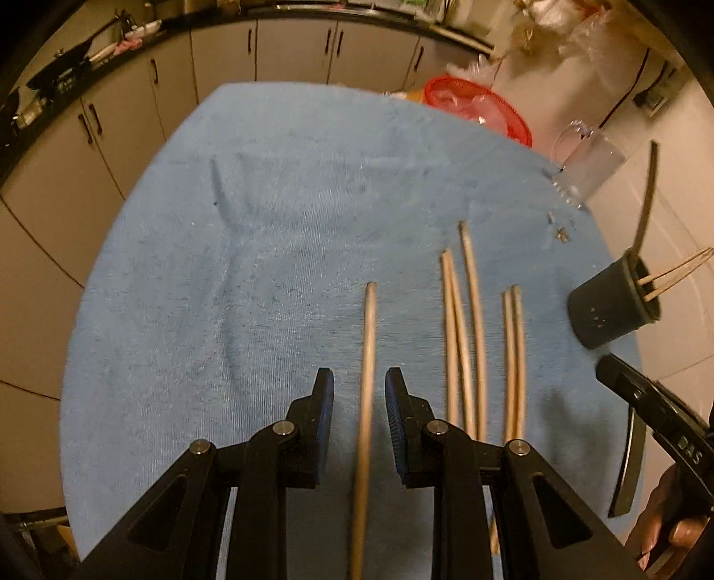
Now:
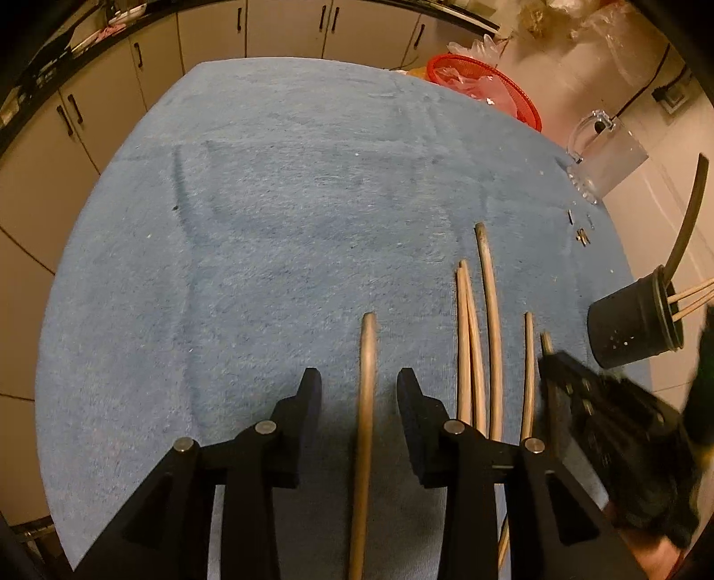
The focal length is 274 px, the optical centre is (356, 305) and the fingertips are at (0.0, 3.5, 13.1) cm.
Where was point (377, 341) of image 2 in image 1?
[377, 304]
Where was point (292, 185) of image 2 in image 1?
[310, 189]
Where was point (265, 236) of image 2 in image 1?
[290, 226]
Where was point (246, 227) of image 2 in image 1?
[274, 219]
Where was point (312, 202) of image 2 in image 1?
[326, 203]
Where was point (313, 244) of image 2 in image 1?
[327, 233]
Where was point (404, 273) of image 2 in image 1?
[399, 256]
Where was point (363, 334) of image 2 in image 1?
[366, 297]
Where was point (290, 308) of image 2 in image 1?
[309, 277]
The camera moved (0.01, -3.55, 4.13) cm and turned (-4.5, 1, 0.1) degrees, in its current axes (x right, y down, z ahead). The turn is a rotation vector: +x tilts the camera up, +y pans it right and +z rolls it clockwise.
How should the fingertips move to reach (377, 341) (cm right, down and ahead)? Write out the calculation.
Match in image 1: (377, 304)
Lens distortion: small
With the camera's turn undone = (377, 304) rotated by (4.5, -1, -0.1) degrees = (372, 282)
Disparity in y = 282 - 341 = -59 px
Pixels from centre = 282 - 305 = -23 px
Depth = (focal length * move down - pixels from centre * move ahead) / disparity = (274 * (-3.55) - (-23) * 4.13) / (-59) = (-972.7 - (-94.99)) / (-59) = -877.71 / (-59) = 14.9 cm
Right of the camera = (x - centre x) * depth / focal length = (377 - 356) * 14.9 / 274 = 1.1 cm
Down from the camera = (y - centre y) * depth / focal length = (341 - 305) * 14.9 / 274 = 2.0 cm
From the fingertips = (right, down, depth) - fingertips = (1.1, 2.0, 14.9) - (0.0, 3.5, 13.1) = (1.1, -1.5, 1.8) cm
If I closed now, would that point be between the fingertips? no
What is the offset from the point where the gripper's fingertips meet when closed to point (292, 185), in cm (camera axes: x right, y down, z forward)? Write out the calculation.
Match in image 1: (310, 189)
Lens distortion: small
With the camera's turn undone = (310, 189) rotated by (4.5, -1, -0.1) degrees = (303, 162)
Disparity in y = 162 - 185 = -23 px
Pixels from centre = 162 - 305 = -143 px
Depth = (focal length * move down - pixels from centre * move ahead) / disparity = (274 * (-3.55) - (-143) * 4.13) / (-23) = (-972.7 - (-590.59)) / (-23) = -382.11 / (-23) = 16.6 cm
Right of the camera: about -4.3 cm
Down from the camera: about -8.0 cm
From the fingertips = (right, down, depth) - fingertips = (-4.3, -8.0, 16.6) - (0.0, 3.5, 13.1) = (-4.3, -11.5, 3.5) cm
If I closed now, would that point be between the fingertips? no
